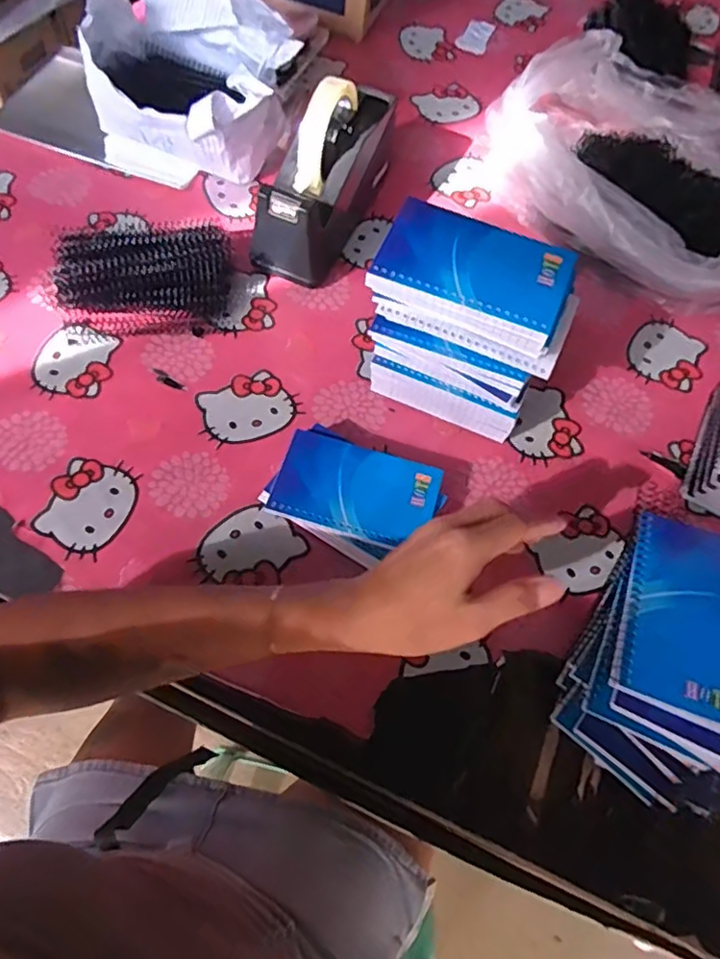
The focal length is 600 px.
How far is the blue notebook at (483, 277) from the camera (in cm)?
42.1
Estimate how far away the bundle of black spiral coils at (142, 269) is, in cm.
57.6
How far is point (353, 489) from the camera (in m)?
0.483
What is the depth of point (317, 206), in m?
0.558
